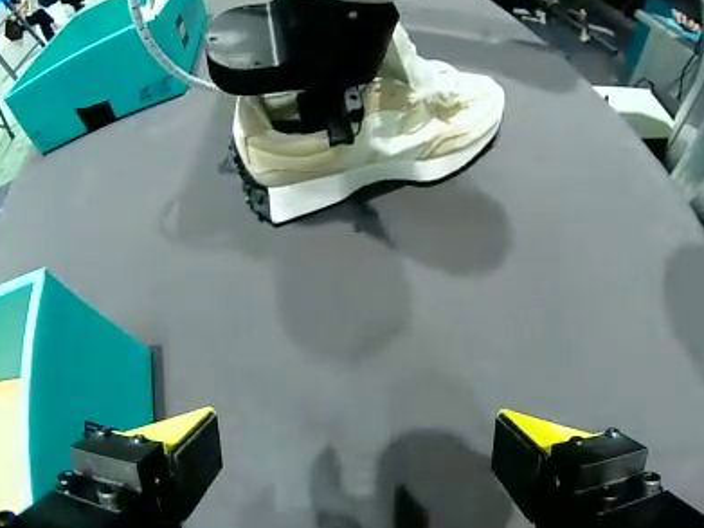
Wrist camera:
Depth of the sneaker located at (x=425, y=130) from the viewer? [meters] The sneaker located at (x=425, y=130) sits about 0.33 meters away.
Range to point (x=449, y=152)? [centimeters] Depth: 35 centimeters.
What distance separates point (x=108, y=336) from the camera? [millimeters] Around 236 millimeters.
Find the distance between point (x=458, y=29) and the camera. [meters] Looks like 0.55 meters.
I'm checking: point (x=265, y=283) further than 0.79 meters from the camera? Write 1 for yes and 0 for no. 0
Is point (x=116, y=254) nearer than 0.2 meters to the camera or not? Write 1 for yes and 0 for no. 0
